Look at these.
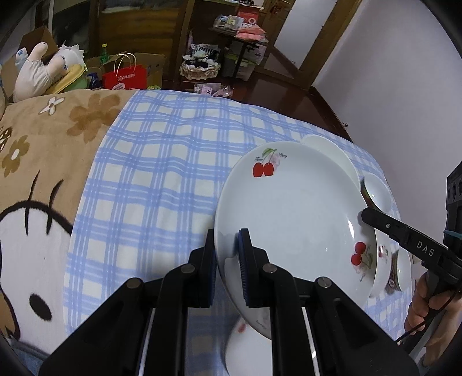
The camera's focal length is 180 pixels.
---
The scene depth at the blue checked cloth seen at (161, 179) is 246 mm.
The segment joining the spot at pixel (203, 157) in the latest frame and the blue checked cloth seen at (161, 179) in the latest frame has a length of 80 mm.
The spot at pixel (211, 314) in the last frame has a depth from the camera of 176 mm.
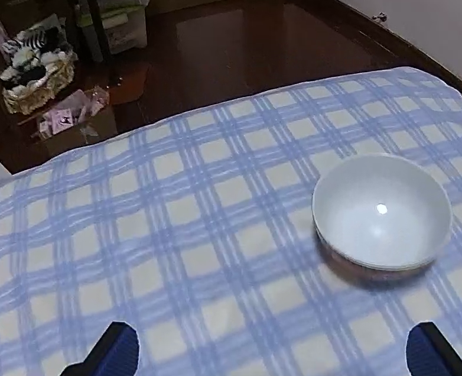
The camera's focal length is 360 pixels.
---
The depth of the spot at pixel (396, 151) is 361 mm.
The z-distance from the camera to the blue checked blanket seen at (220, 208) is 334 mm.
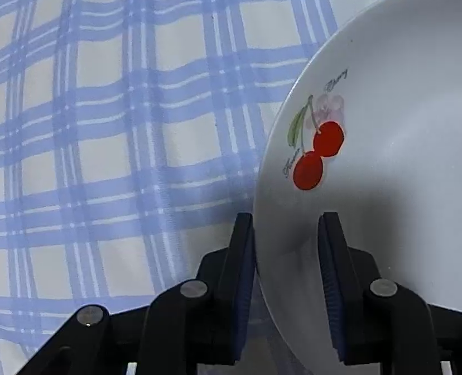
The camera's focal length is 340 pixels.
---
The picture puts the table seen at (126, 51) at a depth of 168 mm.
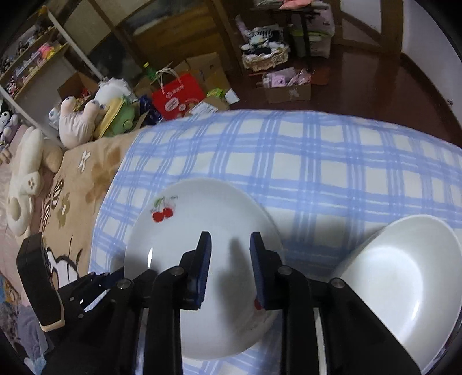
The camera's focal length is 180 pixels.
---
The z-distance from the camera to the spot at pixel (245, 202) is 155 mm.
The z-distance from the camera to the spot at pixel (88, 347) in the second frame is 255 mm.
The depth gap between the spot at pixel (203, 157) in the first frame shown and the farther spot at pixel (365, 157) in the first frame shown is 176 mm.
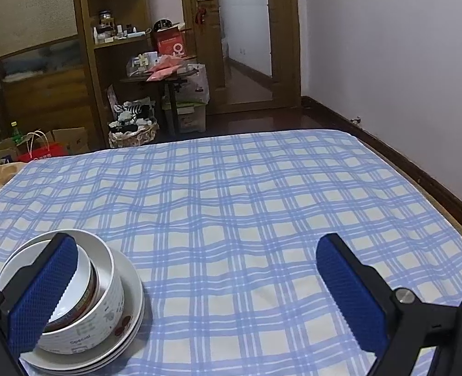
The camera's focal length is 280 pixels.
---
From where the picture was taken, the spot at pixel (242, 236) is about 389 mm away.
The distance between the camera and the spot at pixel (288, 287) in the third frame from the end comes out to 117 mm.
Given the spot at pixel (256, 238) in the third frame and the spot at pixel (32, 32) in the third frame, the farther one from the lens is the spot at pixel (32, 32) in the third frame.
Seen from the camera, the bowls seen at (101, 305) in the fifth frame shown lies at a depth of 224 mm.
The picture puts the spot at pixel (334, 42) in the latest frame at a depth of 1674 mm.
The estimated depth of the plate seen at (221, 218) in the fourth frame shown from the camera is 174 mm.
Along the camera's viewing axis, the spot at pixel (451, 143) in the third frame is 124 mm out.
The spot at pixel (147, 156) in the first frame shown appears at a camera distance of 260 mm.
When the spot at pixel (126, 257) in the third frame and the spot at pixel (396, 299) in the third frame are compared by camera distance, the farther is the spot at pixel (126, 257) in the third frame.
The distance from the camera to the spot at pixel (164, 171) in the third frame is 158 mm.
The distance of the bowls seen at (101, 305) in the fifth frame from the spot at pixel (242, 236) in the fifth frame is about 214 mm.
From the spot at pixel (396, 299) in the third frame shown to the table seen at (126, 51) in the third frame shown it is 168 mm.
